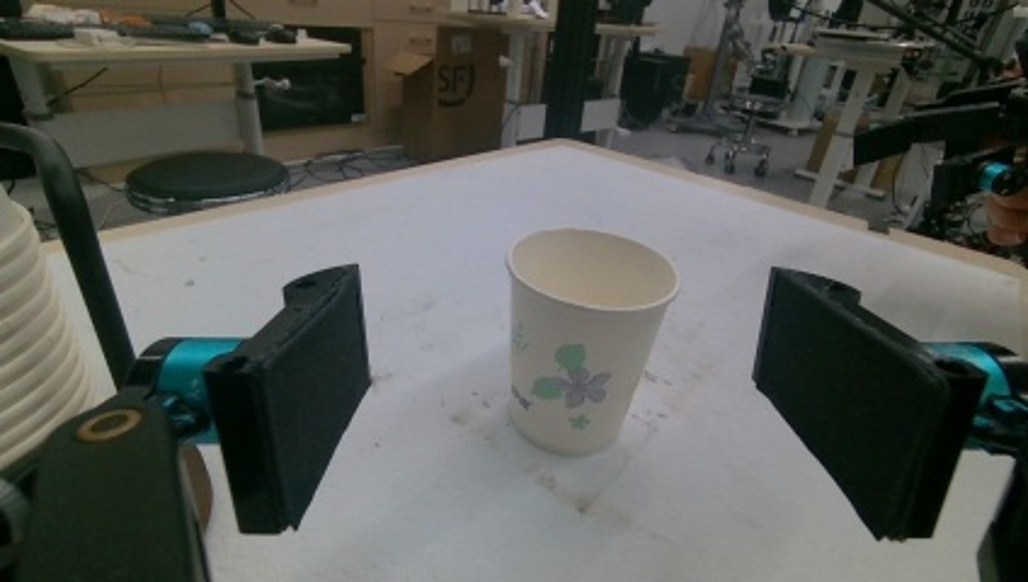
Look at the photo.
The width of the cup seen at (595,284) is 5.5 cm.
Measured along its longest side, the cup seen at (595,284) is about 9.6 cm.
